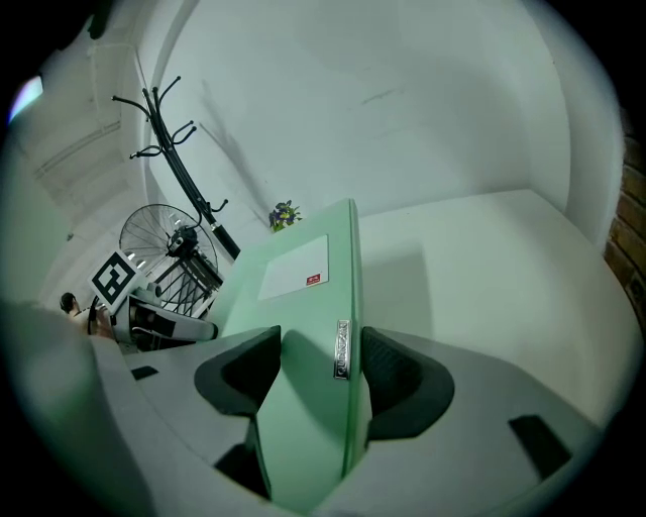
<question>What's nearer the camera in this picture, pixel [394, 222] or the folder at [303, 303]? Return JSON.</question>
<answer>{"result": "folder at [303, 303]"}</answer>
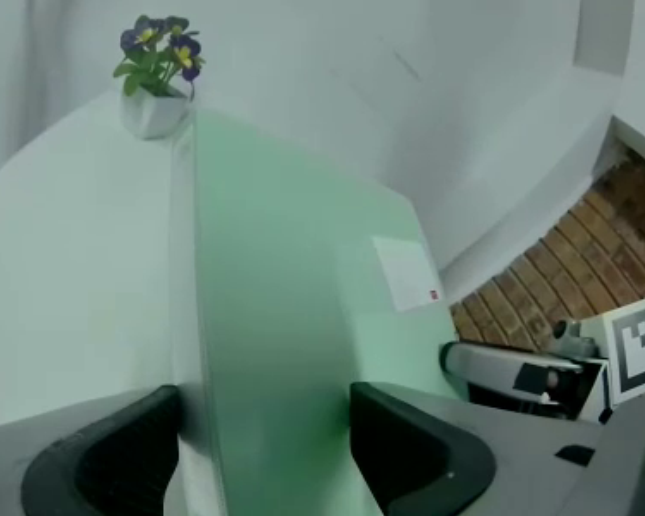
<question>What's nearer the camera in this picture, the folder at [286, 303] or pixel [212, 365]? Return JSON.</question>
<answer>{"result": "pixel [212, 365]"}</answer>
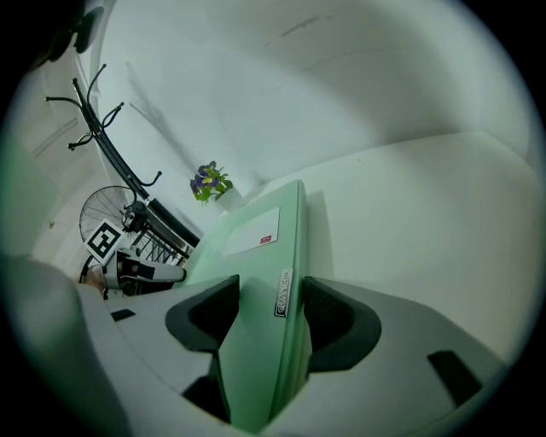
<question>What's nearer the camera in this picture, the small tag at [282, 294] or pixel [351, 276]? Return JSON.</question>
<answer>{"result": "small tag at [282, 294]"}</answer>
